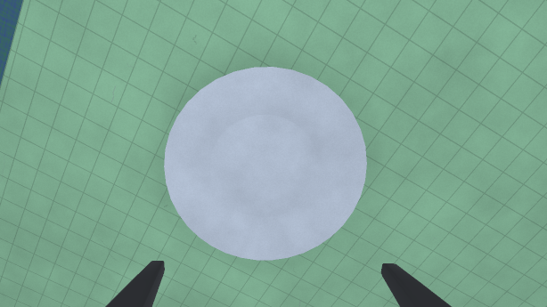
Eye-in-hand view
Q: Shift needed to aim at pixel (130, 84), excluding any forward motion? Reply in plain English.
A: Before approaching pixel (130, 84), the arm must first move 9.0 centimeters left and 5.5 centimeters up.
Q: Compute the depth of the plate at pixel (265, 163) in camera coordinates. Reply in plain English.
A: Seen from the camera, the plate lies at a depth of 24.7 centimeters.
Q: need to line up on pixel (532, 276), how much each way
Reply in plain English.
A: The alignment correction needed for pixel (532, 276) in the gripper's frame is 22.1 centimeters right and 9.1 centimeters down.
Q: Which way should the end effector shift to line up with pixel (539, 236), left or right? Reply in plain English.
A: For alignment with pixel (539, 236), the direction of travel is right.
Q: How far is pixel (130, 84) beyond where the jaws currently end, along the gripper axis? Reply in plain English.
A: Ignoring sideways offset, pixel (130, 84) is ahead of the fingertips along the tool axis by 14.0 centimeters.
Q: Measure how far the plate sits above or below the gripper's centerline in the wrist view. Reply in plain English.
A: In the eye-in-hand camera, the up/down gap between the gripper's aim and the plate is 0.1 centimeters up.
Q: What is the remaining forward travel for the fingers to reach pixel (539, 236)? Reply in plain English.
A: In the gripper's forward direction, the gap from the tips to pixel (539, 236) measures 12.8 centimeters.
